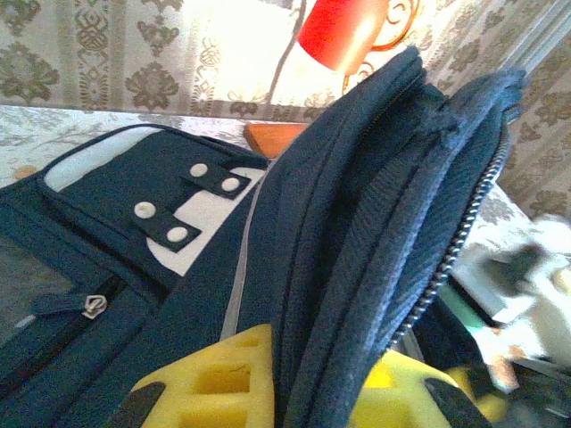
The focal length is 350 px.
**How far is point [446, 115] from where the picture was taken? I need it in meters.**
I'd estimate 0.062 meters.

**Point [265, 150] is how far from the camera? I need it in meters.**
Close to 0.480 meters.

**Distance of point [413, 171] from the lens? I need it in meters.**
It's 0.060 meters away.

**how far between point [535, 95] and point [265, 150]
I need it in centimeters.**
61.3 centimeters or so.

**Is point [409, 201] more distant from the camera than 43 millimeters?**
yep

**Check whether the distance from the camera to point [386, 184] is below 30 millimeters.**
nope

